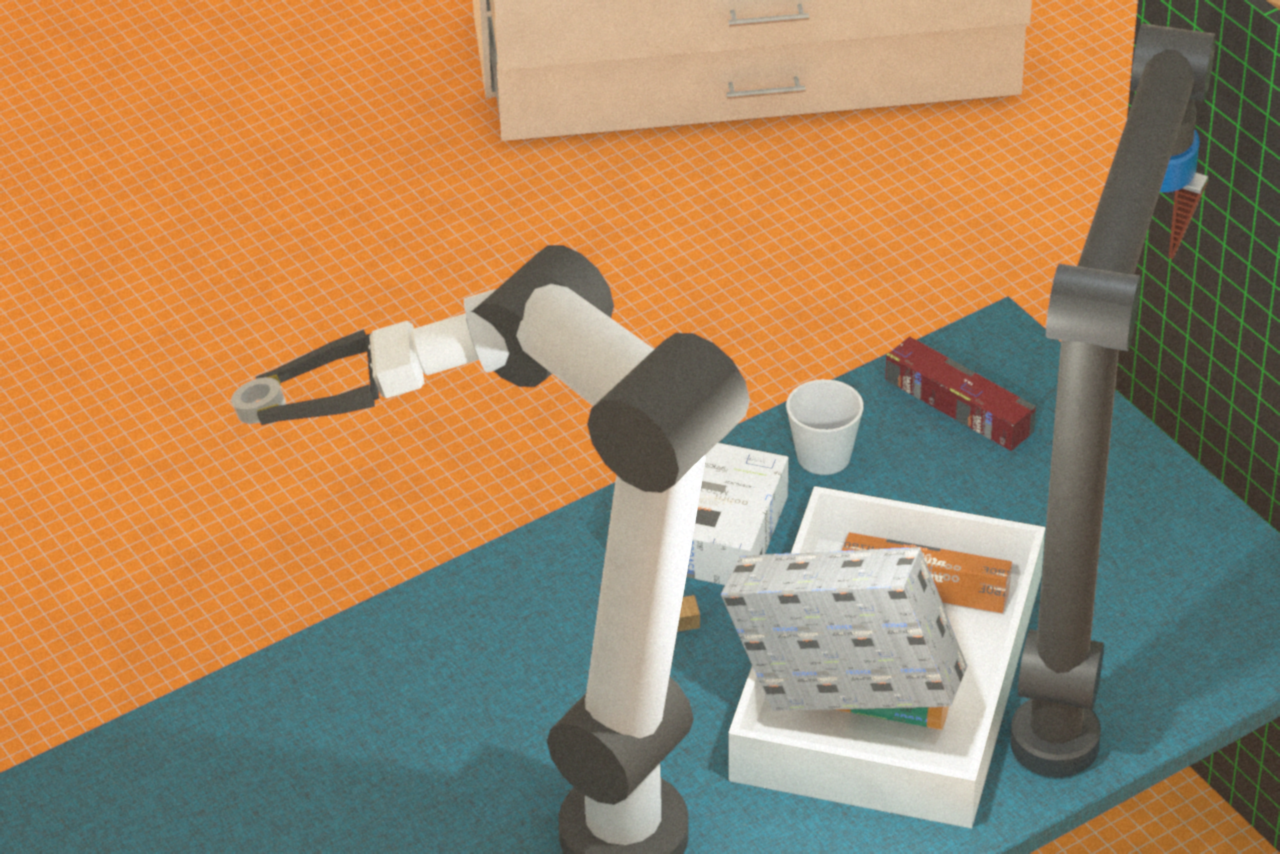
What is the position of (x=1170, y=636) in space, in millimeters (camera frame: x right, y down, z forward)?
(579, 229, 3972)

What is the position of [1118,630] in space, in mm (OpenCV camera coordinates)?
(523, 223, 3980)

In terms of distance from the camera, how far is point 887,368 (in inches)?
168.01

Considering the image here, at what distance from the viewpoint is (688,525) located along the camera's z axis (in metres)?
3.39

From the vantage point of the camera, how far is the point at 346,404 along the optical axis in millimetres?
3661

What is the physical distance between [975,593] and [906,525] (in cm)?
11.5

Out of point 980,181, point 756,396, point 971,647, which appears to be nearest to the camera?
point 971,647

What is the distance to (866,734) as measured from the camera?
387.2 centimetres

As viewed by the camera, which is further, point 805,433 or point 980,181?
point 980,181

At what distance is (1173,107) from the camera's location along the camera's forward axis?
3721 millimetres

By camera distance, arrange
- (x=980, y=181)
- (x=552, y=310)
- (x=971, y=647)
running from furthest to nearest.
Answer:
(x=980, y=181) → (x=971, y=647) → (x=552, y=310)

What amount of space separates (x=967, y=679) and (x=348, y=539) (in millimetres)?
1474

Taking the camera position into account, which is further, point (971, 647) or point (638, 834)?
point (971, 647)

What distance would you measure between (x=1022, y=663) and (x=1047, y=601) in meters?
0.09

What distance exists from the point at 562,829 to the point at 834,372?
178.4 cm

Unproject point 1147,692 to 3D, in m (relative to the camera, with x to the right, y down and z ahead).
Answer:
(0.546, 0.285, 3.912)

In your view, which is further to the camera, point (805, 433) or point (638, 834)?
point (805, 433)

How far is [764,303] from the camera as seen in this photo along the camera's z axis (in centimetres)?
553.4

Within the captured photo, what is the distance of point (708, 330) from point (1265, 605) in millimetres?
1636

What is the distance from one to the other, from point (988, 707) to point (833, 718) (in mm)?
182

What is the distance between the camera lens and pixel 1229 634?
13.032 feet

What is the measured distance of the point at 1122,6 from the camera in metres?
6.07

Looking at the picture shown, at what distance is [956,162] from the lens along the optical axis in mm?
5773
